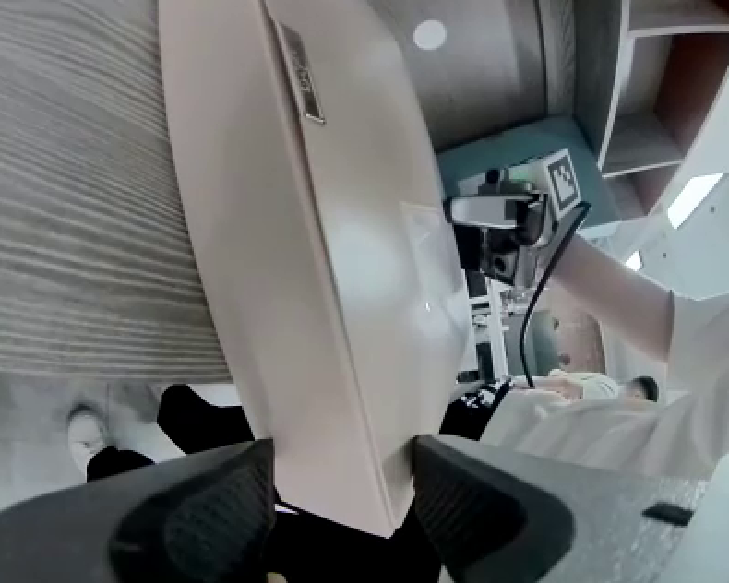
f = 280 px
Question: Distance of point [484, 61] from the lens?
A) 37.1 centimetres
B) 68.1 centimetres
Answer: A) 37.1 centimetres

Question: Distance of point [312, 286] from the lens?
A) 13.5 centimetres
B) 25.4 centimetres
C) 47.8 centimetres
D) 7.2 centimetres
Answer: D) 7.2 centimetres

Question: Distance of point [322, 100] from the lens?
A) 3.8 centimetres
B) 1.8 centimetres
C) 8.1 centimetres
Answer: C) 8.1 centimetres

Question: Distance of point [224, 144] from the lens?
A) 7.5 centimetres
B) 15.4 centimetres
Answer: A) 7.5 centimetres

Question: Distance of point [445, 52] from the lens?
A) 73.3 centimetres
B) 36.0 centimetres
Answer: B) 36.0 centimetres

